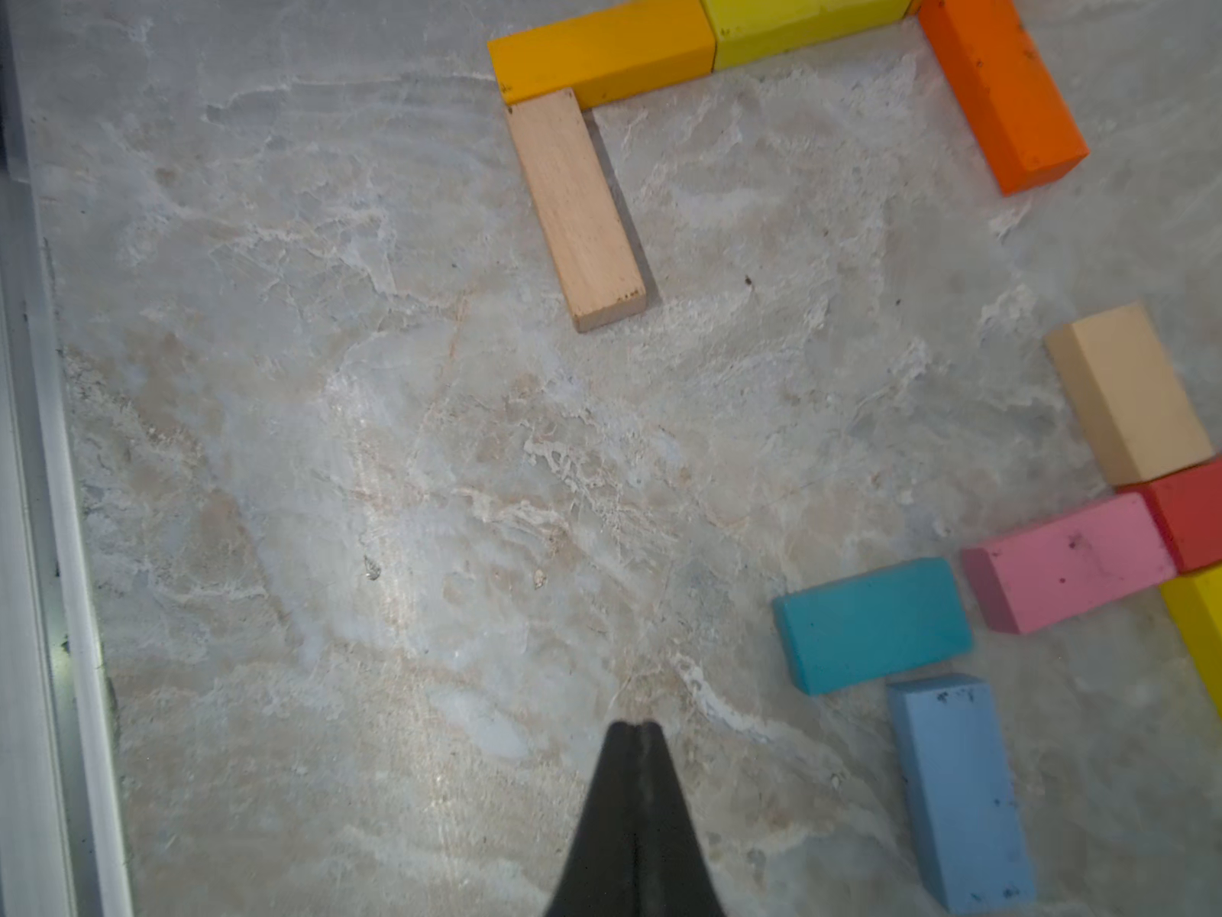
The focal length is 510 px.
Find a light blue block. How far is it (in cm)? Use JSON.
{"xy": [974, 864], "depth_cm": 16.3}
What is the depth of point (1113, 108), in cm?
23.3
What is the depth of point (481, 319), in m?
0.207
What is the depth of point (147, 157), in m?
0.216
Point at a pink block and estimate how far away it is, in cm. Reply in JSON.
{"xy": [1077, 562], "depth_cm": 18.1}
